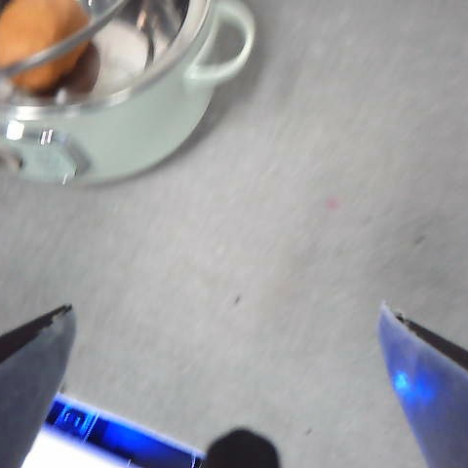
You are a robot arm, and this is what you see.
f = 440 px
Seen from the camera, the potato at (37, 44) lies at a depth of 13.1 inches.
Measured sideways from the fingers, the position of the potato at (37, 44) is 5.8 inches left.
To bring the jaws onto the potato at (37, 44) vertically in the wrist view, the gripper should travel 3.3 inches up.
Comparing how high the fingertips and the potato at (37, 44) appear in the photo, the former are lower.
